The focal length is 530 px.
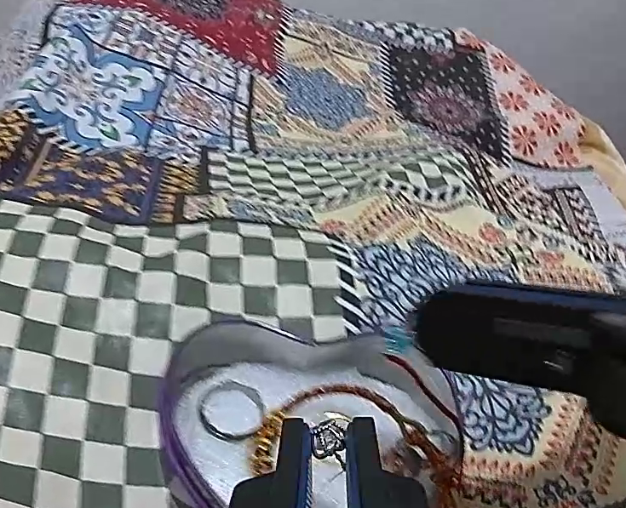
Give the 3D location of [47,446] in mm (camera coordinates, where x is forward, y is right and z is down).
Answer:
(148, -88, 61)

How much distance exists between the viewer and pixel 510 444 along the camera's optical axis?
0.185 m

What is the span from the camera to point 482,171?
1.372 ft

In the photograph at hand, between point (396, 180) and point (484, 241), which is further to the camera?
point (396, 180)

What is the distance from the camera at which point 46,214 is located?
218mm

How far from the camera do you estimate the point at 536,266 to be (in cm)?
29.0

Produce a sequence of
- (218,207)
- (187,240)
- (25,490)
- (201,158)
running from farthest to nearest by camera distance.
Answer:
(201,158) > (218,207) > (187,240) > (25,490)

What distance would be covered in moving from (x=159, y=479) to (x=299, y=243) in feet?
0.414

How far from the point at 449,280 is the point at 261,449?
14.5cm

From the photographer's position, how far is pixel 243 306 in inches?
8.47

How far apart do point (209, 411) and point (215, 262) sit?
0.267 ft

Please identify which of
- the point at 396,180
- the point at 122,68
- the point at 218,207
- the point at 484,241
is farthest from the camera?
the point at 122,68

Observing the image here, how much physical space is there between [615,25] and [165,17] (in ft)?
4.975

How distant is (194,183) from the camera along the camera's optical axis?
0.327m

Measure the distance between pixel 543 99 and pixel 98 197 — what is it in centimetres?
60.0

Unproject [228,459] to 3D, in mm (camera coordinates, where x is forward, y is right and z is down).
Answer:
(148, -26, 61)

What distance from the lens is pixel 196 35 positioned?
1.623 ft

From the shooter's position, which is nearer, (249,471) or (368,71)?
(249,471)

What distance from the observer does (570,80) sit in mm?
1507

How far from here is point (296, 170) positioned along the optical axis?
38.1 cm

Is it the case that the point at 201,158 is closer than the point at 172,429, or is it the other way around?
the point at 172,429

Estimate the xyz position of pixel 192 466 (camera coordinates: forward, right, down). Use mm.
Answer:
(135, -34, 59)

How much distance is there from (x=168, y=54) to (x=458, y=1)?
1132mm
